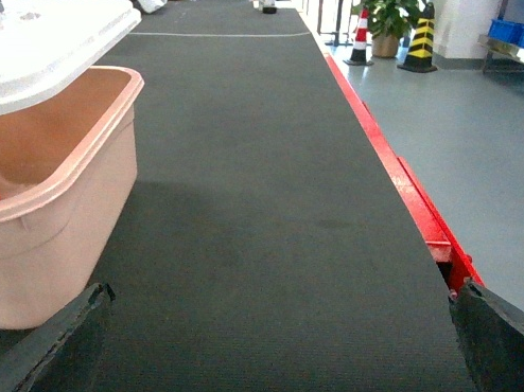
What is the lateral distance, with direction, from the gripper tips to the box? left by 167 mm
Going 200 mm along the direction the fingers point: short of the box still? no
